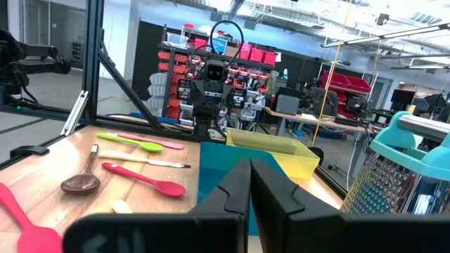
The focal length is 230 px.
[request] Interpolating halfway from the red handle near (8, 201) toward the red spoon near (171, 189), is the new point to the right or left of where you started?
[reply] right
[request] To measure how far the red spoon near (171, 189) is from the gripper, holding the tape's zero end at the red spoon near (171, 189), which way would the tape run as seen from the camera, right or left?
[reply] right
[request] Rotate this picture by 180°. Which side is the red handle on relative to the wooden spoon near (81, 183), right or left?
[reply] right
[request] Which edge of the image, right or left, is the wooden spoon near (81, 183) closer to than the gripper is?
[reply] left
